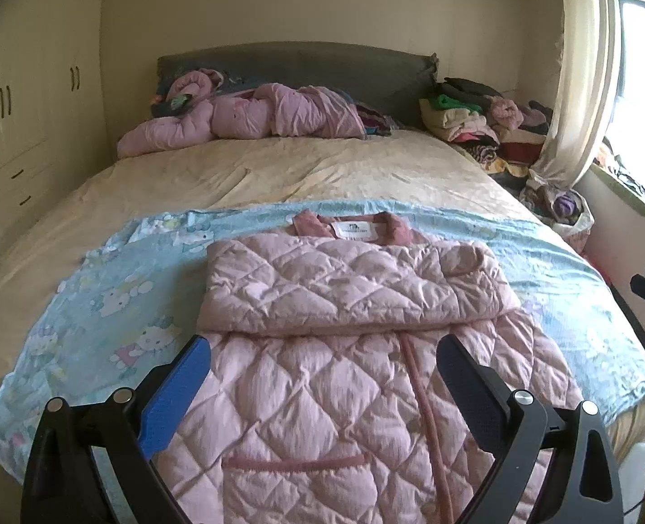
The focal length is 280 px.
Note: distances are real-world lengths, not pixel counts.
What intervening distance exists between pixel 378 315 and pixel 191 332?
9.93 inches

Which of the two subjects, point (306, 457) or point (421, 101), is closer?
point (306, 457)

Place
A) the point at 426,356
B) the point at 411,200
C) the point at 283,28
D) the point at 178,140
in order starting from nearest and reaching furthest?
the point at 426,356 → the point at 411,200 → the point at 178,140 → the point at 283,28

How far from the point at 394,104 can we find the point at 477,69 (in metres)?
0.953

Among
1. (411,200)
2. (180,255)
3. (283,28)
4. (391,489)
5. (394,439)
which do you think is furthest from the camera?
(283,28)

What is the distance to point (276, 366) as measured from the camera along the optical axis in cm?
28.8

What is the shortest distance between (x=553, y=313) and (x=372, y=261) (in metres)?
0.386

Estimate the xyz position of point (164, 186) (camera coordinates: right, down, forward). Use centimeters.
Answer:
(-53.0, -25.2, 79.5)

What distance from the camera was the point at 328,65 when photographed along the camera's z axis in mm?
1580

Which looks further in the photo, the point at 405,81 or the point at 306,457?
the point at 405,81

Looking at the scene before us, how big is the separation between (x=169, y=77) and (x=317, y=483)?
186.4cm

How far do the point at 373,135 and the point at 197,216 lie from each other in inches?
45.55

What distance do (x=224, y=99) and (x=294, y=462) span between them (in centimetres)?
153.1

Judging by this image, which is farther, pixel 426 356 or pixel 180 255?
pixel 180 255

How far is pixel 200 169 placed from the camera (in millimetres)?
921

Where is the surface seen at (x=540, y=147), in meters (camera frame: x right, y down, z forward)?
(1.501, -0.787, 1.340)

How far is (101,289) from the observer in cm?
39.6

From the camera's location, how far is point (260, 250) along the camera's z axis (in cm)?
40.0

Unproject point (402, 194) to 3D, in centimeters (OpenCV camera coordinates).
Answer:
(23.7, -19.9, 77.9)

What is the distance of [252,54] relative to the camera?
150.0 cm

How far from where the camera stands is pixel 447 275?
0.378m

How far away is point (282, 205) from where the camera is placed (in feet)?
2.025

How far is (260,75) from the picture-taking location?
156.8 centimetres
